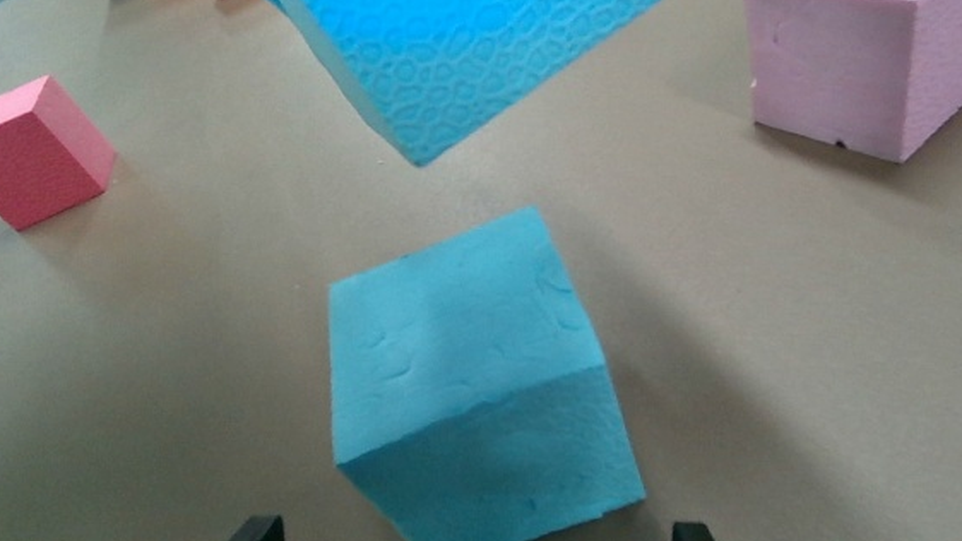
### tool tip to the blue block at column 480, row 428, distance please
The distance separating the blue block at column 480, row 428 from the fingertips is 3.6 cm.

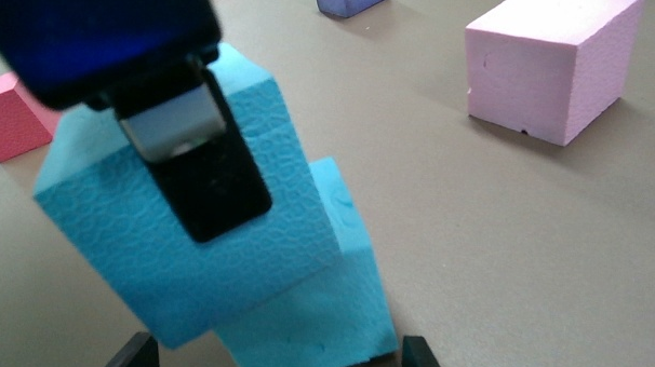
### tool tip to the blue block at column 185, row 286, distance please
The distance separating the blue block at column 185, row 286 from the fingertips is 6.5 cm.

